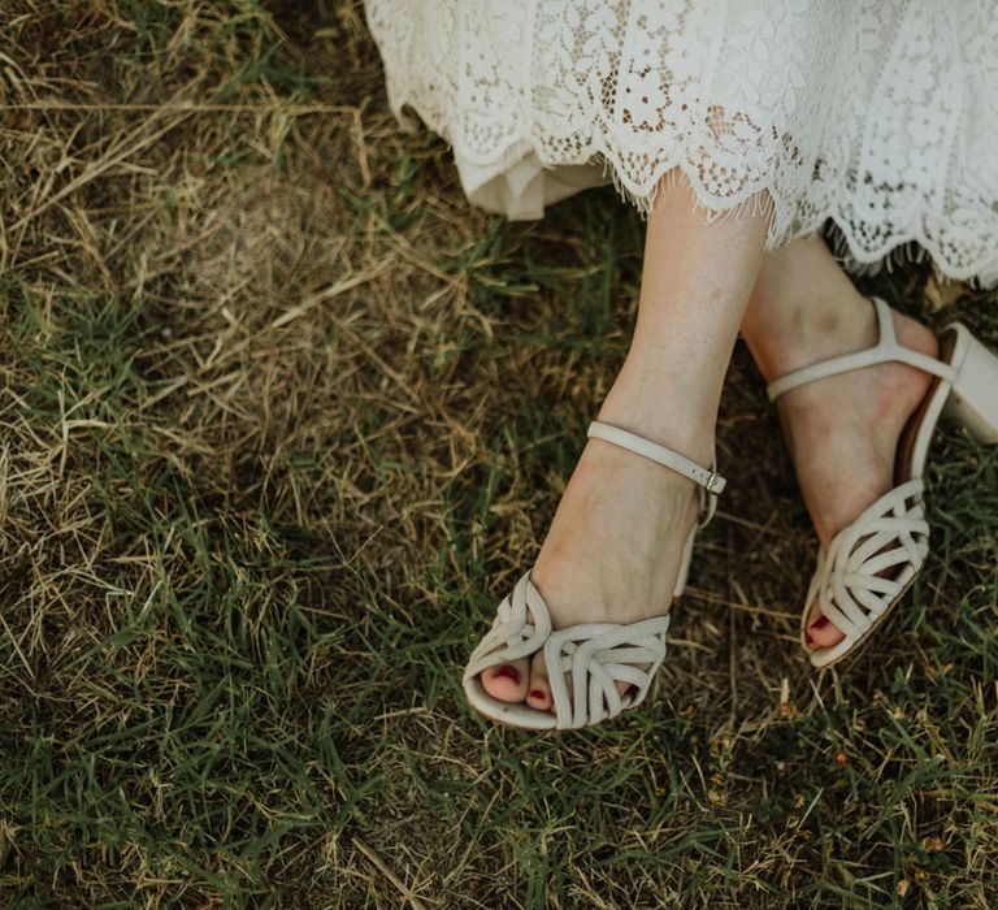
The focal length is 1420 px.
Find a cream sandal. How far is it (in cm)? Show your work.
Position in the image: (899, 511)
Endpoints: (829, 664), (954, 324)
Size in the image = √((954 − 829)² + (664 − 324)²) = 362 px
Actual size ≈ 18.3 cm
Distance = focal length × actual size ÷ size in the image = 1420 × 18.3 ÷ 362 = 71.8 cm
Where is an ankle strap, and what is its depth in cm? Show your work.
Position in the image: (863, 359)
Endpoints: (766, 388), (947, 364)
Size in the image = √((947 − 766)² + (388 − 364)²) = 183 px
Actual size ≈ 9.5 cm
Distance = focal length × actual size ÷ size in the image = 1420 × 9.5 ÷ 183 = 73.7 cm
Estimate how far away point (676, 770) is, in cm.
73.4
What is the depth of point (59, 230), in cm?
78.4
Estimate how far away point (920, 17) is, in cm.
66.4
